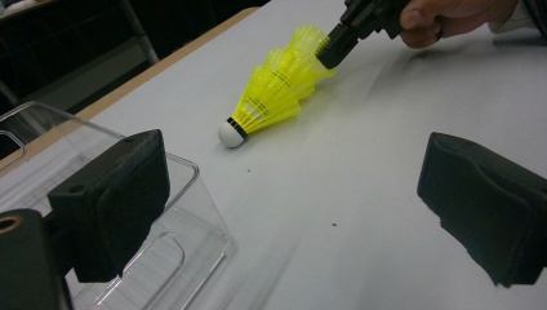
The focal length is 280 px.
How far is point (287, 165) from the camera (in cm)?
25.3
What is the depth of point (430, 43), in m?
0.31
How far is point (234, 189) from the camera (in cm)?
24.6
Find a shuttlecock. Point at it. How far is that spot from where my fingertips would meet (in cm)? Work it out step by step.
Where the fingertips would meet: at (298, 160), depth ~ 11.2 cm
Shuttlecock: at (284, 79), depth ~ 28.4 cm
Forward = object depth - fingertip depth = 28.4 - 11.2 = 17.2 cm
Right of the fingertips ~ 0.1 cm
Down from the fingertips ~ -7.9 cm
Distance = sqrt(forward**2 + right**2 + down**2) = sqrt(17.2**2 + 0.1**2 + (-7.9)**2) = 18.9 cm
